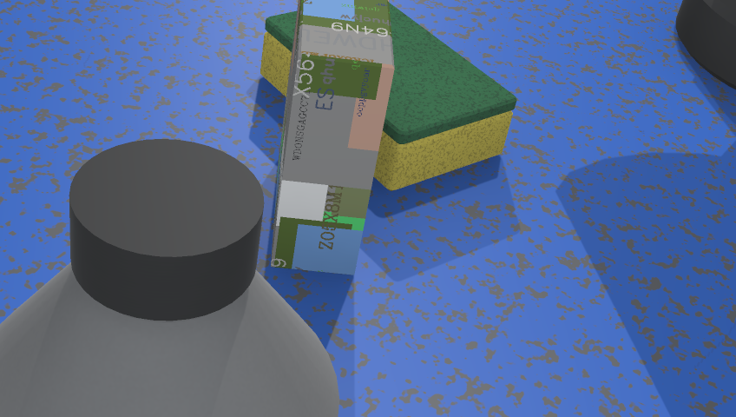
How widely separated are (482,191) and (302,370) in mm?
253

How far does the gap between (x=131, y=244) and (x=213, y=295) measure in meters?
0.016

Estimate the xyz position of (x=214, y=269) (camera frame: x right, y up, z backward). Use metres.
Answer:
(-0.023, -0.009, -0.162)

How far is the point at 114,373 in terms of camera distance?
16.8 cm

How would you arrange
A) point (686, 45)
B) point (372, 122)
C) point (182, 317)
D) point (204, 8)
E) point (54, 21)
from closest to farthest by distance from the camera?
point (182, 317) → point (372, 122) → point (54, 21) → point (204, 8) → point (686, 45)

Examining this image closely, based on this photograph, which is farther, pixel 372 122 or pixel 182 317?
pixel 372 122

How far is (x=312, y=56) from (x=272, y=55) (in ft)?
0.458

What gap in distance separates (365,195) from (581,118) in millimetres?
168

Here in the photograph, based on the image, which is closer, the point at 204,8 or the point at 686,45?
the point at 204,8

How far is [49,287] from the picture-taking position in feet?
0.599

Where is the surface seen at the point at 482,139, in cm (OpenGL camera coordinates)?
(4.7, 2.8, -43.7)

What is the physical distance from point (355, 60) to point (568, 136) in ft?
0.576

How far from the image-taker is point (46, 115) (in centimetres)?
42.7

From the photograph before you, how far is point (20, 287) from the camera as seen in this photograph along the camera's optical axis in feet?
1.148

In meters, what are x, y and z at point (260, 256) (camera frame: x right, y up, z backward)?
(-0.038, -0.017, -0.380)

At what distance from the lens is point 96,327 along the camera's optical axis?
0.553 ft

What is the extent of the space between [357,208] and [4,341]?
0.613 ft

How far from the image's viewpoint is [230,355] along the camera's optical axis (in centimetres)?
17.3

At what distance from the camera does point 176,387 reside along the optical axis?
16.9 centimetres

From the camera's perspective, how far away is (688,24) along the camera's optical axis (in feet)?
1.809

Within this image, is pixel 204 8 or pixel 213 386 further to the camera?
pixel 204 8

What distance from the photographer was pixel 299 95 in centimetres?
33.3

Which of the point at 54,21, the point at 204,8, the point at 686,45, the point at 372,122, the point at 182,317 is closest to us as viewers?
the point at 182,317
